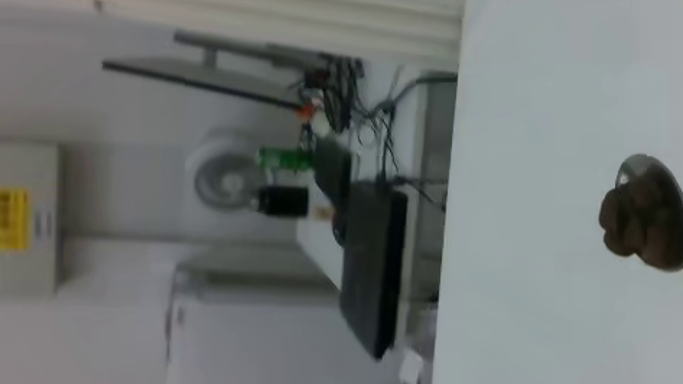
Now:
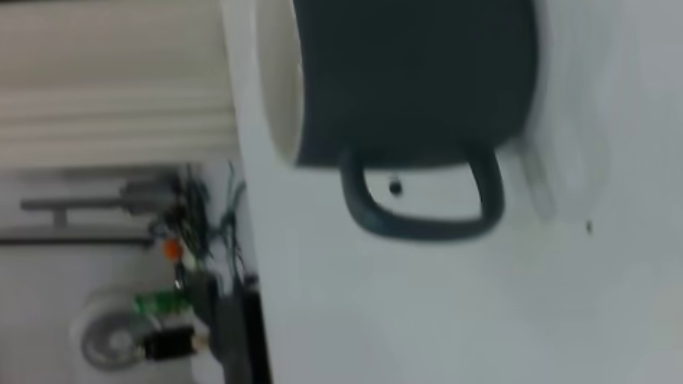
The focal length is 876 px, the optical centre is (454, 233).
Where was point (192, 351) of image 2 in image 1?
[304, 215]
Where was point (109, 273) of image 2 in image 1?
[232, 113]
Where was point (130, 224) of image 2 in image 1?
[274, 79]
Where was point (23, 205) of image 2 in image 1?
[177, 37]
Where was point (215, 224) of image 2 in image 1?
[367, 106]
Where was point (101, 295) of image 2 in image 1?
[222, 134]
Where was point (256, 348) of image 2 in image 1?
[392, 253]
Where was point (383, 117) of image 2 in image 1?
out of view
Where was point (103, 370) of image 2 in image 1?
[210, 206]
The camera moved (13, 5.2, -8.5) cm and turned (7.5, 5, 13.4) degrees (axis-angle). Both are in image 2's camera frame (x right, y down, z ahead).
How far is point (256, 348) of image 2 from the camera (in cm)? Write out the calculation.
Same point in image 1: (392, 253)
Lens distortion: small
With the camera's turn undone = (392, 253) rotated by (-7.5, -5, -13.4) degrees = (334, 392)
Parallax in x = 334 - 256 = 78 px
Pixels from centre = 334 - 454 = -120 px
Depth = (focal length * move right - pixels from centre * move ahead) / parallax = (876 * 13 - (-120) * (-8.5)) / 78 = (11388 - 1020) / 78 = 10368 / 78 = 132.9 cm
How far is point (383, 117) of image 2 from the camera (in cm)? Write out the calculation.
Same point in image 1: out of view, so can't triangulate
Depth ~ 29.6 cm
